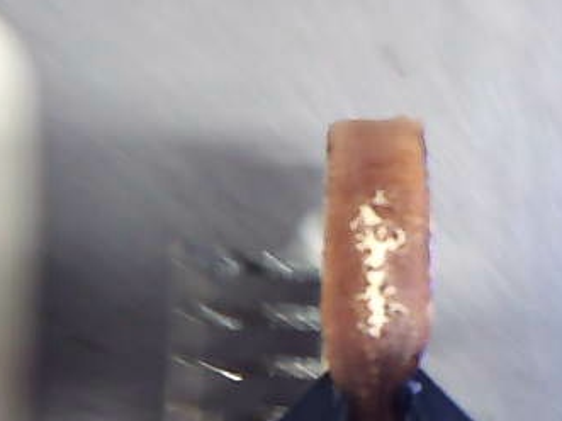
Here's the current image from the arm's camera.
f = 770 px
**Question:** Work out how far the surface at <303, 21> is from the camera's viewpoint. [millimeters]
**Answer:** 311mm.

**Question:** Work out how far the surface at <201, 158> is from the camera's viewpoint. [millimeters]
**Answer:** 316mm.

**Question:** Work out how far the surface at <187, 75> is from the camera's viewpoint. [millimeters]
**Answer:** 321mm.

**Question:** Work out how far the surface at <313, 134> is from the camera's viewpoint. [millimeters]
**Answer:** 306mm.

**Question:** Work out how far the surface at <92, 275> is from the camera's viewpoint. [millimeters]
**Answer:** 323mm.

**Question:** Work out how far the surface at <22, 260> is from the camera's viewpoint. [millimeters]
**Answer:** 311mm.

